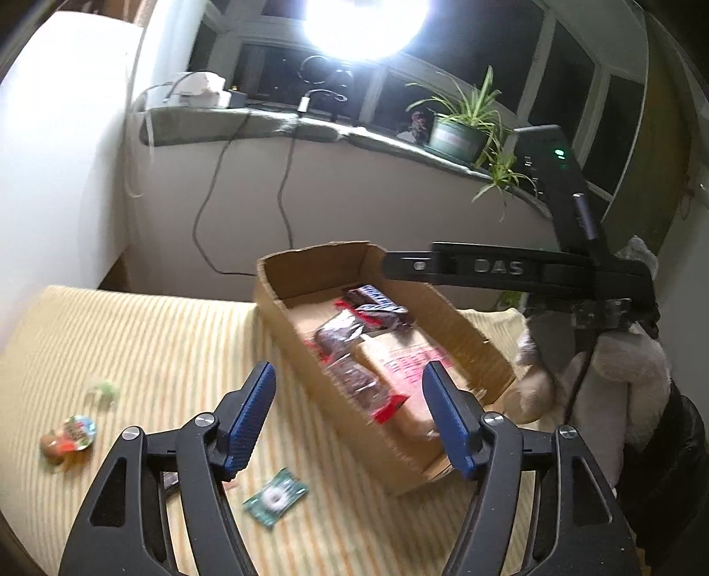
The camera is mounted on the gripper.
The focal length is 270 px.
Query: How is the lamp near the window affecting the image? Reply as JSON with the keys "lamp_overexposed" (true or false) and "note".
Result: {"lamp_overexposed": true, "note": "The lamp is a bright white glare at the top of the image, while the windows behind it are dark."}
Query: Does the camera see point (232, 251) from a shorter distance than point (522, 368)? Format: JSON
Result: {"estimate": false}
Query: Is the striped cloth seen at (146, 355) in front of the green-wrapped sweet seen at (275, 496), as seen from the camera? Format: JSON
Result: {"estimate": false}
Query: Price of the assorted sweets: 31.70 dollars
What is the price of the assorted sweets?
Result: 31.70 dollars
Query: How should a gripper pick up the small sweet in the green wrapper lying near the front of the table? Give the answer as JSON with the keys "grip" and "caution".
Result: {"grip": "Close the fingers gently around the middle of the sweet", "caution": "Avoid pulling on the wrapper ends, as they could tear"}
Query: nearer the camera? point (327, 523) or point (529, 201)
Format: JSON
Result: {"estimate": "point (327, 523)"}
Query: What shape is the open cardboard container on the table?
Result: It is a rectangular box with an open top.
